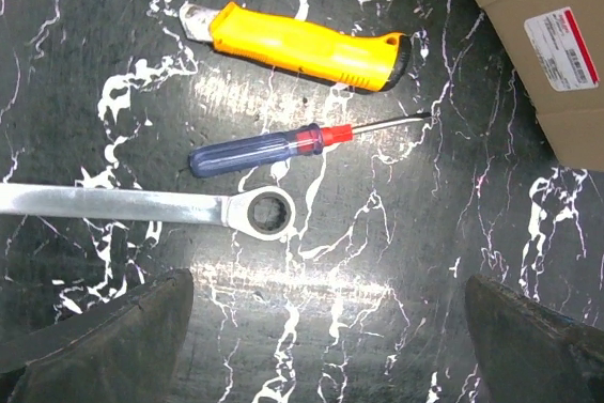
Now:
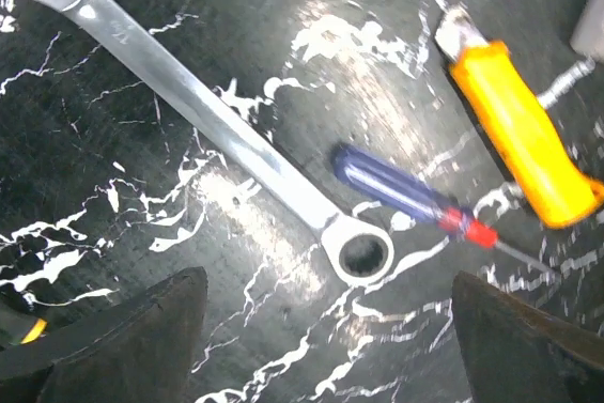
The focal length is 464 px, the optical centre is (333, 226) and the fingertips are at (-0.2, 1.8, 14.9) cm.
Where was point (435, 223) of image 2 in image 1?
[299, 153]
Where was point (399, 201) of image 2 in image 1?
[256, 157]
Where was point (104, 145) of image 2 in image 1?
[36, 275]
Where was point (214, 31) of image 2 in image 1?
[43, 149]
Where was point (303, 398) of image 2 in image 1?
[328, 348]
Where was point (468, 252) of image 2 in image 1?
[349, 153]
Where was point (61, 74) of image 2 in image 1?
out of view
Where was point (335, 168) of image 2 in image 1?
[195, 170]
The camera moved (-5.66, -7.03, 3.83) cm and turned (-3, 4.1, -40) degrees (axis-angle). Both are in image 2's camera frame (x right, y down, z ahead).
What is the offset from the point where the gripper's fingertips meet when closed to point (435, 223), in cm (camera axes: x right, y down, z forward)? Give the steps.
Match in image 1: (299, 153)
Lens distortion: small
Without the rotation = (299, 153) rotated by (3, -4.1, 40) degrees = (332, 113)
Disparity in y = 113 − 223 = -110 px
Pixels from centre = 113 − 226 = -113 px
Depth = (focal length × move down − pixels from centre × move ahead) / disparity = (464 × (-7.03) − (-113) × 3.83) / (-110) = (-3261.92 − (-432.79)) / (-110) = -2829.13 / (-110) = 25.7 cm
Right of the camera = (x − centre x) × depth / focal length = (435 − 333) × 25.7 / 464 = 5.6 cm
Down from the camera = (y − centre y) × depth / focal length = (223 − 226) × 25.7 / 464 = -0.2 cm
From the fingertips = (right, down, depth) − fingertips = (5.6, -0.2, 25.7) − (-0.2, 1.8, 14.9) = (5.8, -2.0, 10.8) cm
Between the fingers? no
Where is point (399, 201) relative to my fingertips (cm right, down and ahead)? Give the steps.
Match in image 1: (256, 157)
Lens distortion: small
Without the rotation = (256, 157) rotated by (3, -4.1, 40) degrees = (295, 88)
Disparity in y = 88 − 201 = -113 px
Pixels from centre = 88 − 226 = -138 px
Depth = (focal length × move down − pixels from centre × move ahead) / disparity = (464 × (-7.03) − (-138) × 3.83) / (-113) = (-3261.92 − (-528.54)) / (-113) = -2733.38 / (-113) = 24.2 cm
Right of the camera = (x − centre x) × depth / focal length = (399 − 333) × 24.2 / 464 = 3.4 cm
Down from the camera = (y − centre y) × depth / focal length = (201 − 226) × 24.2 / 464 = -1.3 cm
From the fingertips = (right, down, depth) − fingertips = (3.4, -1.3, 24.2) − (-0.2, 1.8, 14.9) = (3.6, -3.1, 9.3) cm
Between the fingers? no
